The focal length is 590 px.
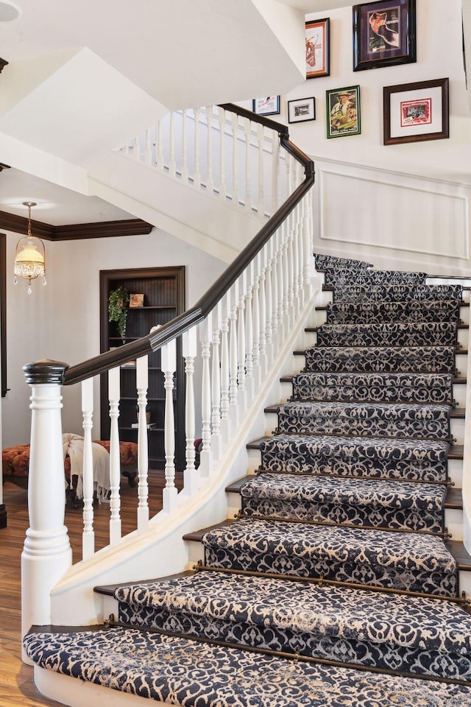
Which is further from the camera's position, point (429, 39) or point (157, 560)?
point (429, 39)

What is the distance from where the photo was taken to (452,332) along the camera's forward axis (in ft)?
13.5

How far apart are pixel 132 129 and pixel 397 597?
12.4 feet

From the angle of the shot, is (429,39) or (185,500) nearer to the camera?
(185,500)

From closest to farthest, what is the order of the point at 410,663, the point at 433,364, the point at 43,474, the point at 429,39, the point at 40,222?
the point at 410,663
the point at 43,474
the point at 433,364
the point at 429,39
the point at 40,222

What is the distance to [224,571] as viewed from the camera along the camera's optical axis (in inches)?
105

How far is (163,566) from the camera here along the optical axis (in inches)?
104

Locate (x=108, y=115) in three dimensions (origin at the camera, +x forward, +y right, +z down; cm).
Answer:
(417, -89, -167)

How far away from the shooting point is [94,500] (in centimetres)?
520

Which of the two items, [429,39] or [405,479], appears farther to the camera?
[429,39]

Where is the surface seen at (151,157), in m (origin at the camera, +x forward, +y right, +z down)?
(4.94, -0.70, -1.63)

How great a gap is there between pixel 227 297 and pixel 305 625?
166 centimetres

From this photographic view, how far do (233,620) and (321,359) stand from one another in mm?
2129

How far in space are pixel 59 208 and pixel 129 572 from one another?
4.44 m

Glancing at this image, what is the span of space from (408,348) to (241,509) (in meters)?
1.65

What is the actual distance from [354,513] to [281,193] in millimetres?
3821

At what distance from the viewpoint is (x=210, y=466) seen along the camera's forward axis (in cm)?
300

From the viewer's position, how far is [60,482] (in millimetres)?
2473

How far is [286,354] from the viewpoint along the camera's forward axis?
3975 millimetres

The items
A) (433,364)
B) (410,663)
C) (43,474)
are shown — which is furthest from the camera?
(433,364)

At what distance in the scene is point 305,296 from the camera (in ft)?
14.9

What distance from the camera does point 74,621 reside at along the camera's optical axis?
8.07 ft

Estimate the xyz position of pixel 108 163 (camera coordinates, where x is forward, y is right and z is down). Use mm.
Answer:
(4906, -1051, -1570)
